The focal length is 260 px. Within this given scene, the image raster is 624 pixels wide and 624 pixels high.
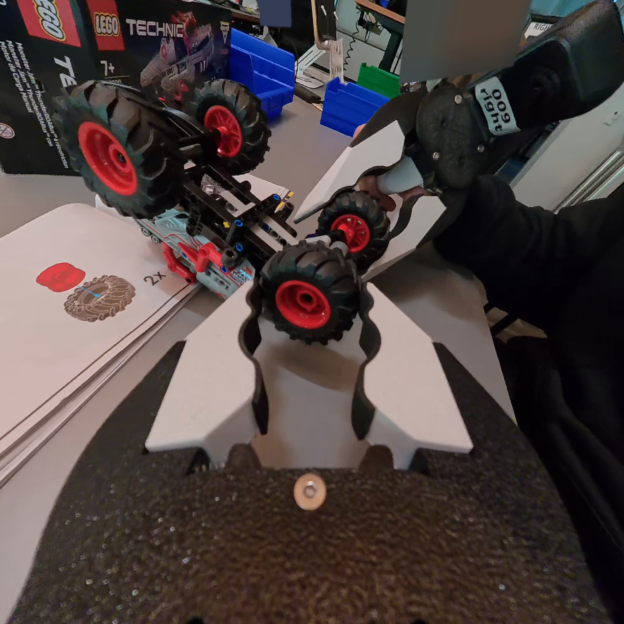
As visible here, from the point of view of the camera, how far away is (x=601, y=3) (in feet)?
0.381

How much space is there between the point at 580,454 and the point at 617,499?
0.111 feet

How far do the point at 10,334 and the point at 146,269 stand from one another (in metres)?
0.085

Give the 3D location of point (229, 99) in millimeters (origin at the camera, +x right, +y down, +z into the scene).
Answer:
(-52, -133, 164)

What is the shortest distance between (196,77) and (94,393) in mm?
392

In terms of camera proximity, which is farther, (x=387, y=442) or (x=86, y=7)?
(x=86, y=7)

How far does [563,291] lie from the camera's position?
0.330 meters

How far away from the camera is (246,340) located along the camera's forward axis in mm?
97

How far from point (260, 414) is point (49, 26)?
0.318 meters

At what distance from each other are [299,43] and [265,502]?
176.19 inches

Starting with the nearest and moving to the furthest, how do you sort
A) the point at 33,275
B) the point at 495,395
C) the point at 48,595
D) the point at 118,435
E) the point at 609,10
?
the point at 48,595, the point at 118,435, the point at 609,10, the point at 33,275, the point at 495,395

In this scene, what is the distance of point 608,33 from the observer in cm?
11.9

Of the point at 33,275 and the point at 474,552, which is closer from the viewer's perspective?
the point at 474,552

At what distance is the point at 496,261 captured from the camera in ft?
1.097

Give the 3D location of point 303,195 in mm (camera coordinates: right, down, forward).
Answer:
(-13, -166, 373)

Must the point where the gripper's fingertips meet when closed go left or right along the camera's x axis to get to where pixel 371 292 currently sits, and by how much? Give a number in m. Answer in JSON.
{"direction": "right", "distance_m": 0.028}

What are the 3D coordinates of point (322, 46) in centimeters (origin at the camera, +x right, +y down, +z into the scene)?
(3.7, -96.5, 95.3)

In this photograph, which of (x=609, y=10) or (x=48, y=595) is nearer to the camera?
(x=48, y=595)

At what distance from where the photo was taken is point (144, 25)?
0.240 metres

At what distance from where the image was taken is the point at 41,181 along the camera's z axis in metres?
0.244

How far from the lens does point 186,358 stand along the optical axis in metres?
0.086

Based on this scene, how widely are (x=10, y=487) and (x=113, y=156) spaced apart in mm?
159

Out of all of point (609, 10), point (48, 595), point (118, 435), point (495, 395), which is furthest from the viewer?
point (495, 395)

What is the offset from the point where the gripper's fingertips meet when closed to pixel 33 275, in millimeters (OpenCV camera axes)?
(-189, -10, 26)

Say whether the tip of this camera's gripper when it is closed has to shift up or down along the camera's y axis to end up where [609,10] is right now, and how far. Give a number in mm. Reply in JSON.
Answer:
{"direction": "up", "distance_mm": 119}

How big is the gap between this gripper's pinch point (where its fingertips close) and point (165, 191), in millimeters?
91

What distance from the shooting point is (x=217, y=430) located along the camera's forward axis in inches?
2.53
